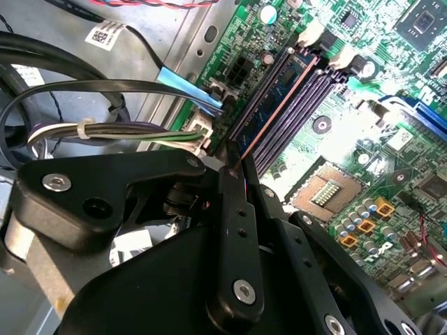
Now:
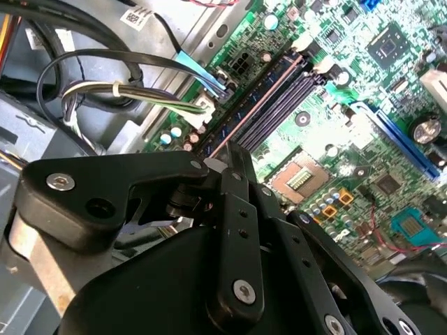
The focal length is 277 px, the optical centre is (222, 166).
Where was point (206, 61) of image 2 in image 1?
[197, 72]
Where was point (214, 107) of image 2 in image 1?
[211, 128]
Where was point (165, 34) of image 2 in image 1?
[144, 49]
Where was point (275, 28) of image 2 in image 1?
[275, 21]
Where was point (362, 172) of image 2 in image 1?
[402, 177]
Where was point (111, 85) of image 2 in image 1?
[76, 126]
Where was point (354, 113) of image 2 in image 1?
[387, 110]
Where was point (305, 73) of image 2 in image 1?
[319, 71]
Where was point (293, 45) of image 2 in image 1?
[300, 39]
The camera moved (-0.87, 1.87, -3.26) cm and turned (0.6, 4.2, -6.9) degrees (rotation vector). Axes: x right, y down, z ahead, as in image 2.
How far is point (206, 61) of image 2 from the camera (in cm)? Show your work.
In image 1: (197, 72)
Lens distortion: small
Corrected for the turn = (197, 72) rotated by (-0.6, -4.2, 6.9) degrees = (188, 71)
Disparity in x = 188 − 206 = -18 px
Pixels from centre = 188 − 222 = -34 px
Depth = (focal length × move right − pixels from centre × move ahead) / disparity = (277 × (-0.87) − (-34) × (-3.26)) / (-18) = (-240.99 − 110.84) / (-18) = -351.83 / (-18) = 19.5 cm
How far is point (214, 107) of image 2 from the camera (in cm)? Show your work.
In image 1: (211, 128)
Lens distortion: small
Corrected for the turn = (211, 128) rotated by (-0.6, -4.2, 6.9) degrees = (195, 128)
Disparity in y = 128 − 107 = 21 px
Pixels from centre = 128 − 166 = -38 px
Depth = (focal length × move down − pixels from centre × move ahead) / disparity = (277 × 1.87 − (-38) × (-3.26)) / 21 = (517.99 − 123.88) / 21 = 394.11 / 21 = 18.8 cm
